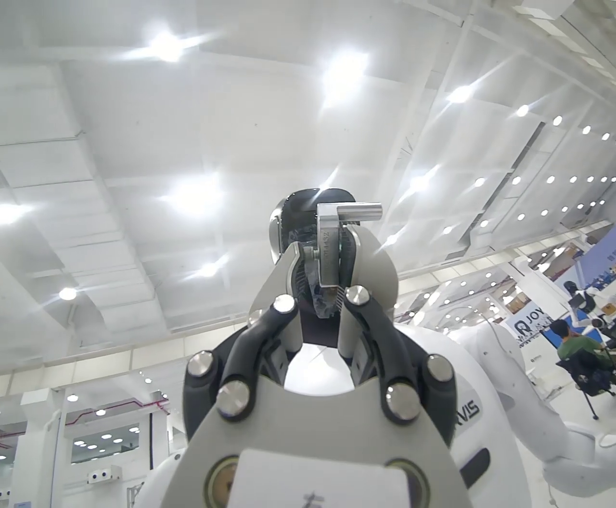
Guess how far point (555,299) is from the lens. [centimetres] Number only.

421

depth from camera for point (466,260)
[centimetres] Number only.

610

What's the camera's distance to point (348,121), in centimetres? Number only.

362

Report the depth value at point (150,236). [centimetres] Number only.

388

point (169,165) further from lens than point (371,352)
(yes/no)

Yes

